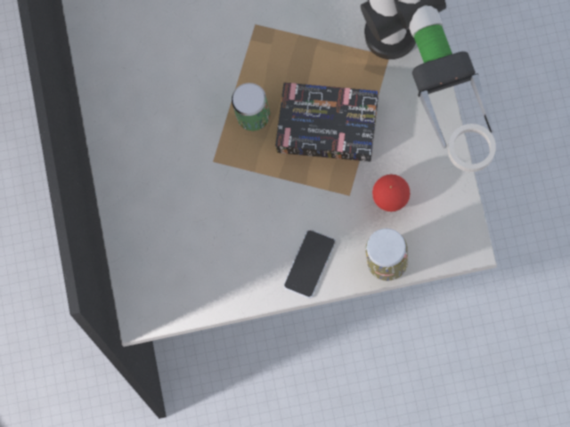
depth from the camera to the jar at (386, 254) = 3.74 m
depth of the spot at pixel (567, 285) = 4.66 m
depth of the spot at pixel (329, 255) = 3.87 m
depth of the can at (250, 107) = 3.87 m
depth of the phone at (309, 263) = 3.87 m
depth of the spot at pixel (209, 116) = 3.99 m
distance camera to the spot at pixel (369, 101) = 3.91 m
